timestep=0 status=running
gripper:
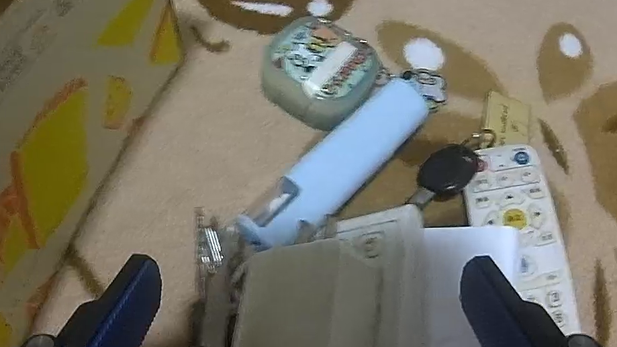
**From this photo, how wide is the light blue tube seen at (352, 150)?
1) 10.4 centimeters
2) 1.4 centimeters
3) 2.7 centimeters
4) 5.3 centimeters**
3

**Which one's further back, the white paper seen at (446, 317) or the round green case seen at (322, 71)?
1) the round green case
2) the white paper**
1

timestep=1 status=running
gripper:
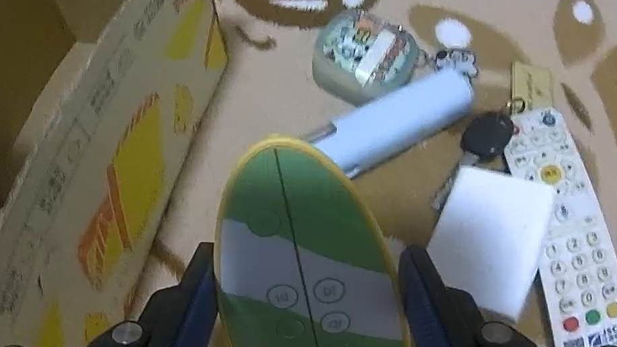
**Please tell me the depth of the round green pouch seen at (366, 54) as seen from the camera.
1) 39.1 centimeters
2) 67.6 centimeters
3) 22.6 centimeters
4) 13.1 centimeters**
3

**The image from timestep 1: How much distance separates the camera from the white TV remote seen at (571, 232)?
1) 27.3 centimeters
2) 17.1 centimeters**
2

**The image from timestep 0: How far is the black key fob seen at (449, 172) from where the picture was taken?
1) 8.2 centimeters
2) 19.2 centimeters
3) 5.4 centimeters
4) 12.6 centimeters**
2

